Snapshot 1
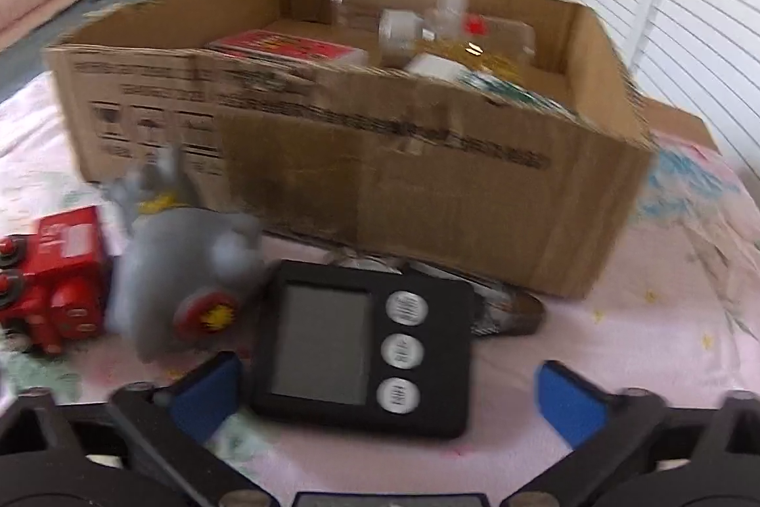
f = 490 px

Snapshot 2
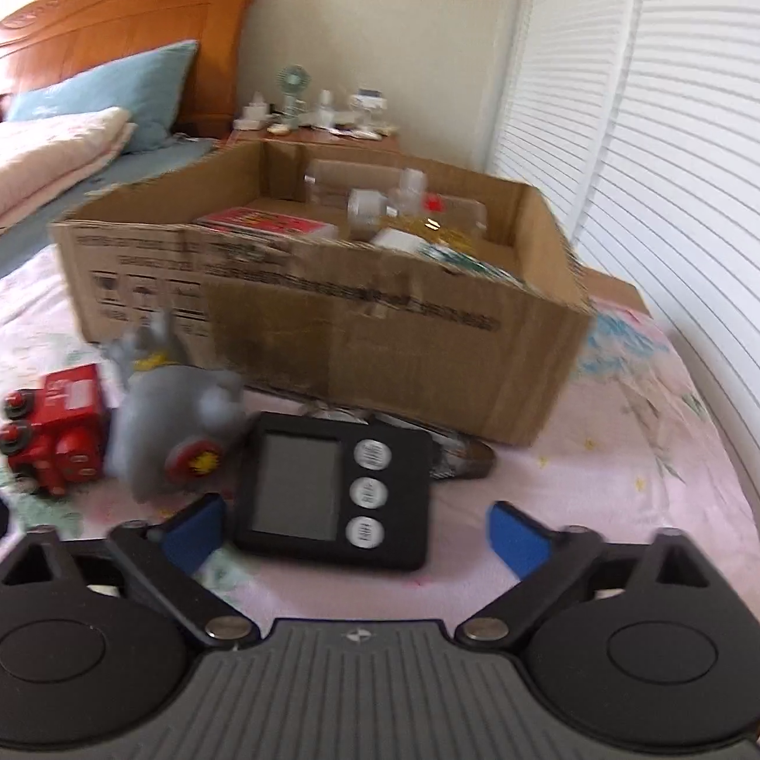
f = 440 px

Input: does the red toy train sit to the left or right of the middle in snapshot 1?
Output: left
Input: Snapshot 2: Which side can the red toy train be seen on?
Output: left
